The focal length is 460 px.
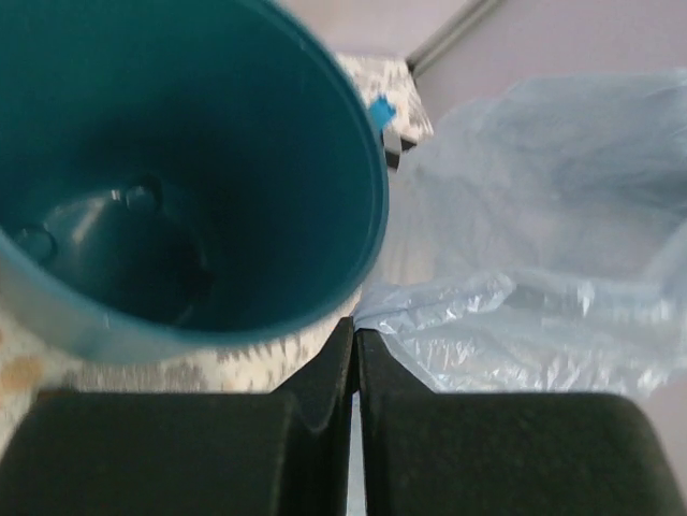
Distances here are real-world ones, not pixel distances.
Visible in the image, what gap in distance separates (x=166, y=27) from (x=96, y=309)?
0.219 meters

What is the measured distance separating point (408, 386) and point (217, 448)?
6.2 centimetres

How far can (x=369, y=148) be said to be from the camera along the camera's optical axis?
1.107ft

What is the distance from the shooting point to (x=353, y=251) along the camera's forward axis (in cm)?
32.1

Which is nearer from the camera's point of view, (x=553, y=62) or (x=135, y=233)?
(x=135, y=233)

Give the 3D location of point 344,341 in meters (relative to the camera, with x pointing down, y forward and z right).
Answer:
(0.022, 0.120, 0.000)

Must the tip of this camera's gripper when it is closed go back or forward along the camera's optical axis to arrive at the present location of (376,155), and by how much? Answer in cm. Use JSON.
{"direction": "forward", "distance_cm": 18.5}

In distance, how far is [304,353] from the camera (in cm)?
55.9

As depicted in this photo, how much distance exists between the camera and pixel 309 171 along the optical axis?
1.251 ft

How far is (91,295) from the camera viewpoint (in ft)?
1.473

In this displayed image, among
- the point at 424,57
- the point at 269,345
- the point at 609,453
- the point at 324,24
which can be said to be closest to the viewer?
the point at 609,453

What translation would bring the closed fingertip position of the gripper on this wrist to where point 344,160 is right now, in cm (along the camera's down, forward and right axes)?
(-9.4, 20.4, -0.4)

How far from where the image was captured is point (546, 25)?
719 millimetres

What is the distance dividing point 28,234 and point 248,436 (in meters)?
0.491

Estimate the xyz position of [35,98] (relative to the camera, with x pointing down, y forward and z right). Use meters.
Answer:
(-0.105, 0.312, -0.203)

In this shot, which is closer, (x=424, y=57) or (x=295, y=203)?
(x=295, y=203)

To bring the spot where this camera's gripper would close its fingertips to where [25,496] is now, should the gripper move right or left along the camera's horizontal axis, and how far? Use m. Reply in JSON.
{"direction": "left", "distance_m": 0.026}

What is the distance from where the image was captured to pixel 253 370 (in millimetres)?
517

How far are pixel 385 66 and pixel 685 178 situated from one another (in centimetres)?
72.4

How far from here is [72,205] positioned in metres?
0.461

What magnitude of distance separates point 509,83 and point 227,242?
57.8cm

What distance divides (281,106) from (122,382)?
29.4 centimetres

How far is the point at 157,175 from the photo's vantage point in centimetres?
48.2

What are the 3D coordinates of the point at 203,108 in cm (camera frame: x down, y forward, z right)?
(-12.8, 39.9, -11.9)

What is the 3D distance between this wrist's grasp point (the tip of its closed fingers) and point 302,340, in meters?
0.425

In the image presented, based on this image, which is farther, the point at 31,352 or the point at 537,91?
the point at 31,352

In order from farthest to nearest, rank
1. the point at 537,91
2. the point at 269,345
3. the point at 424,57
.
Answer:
the point at 424,57
the point at 269,345
the point at 537,91
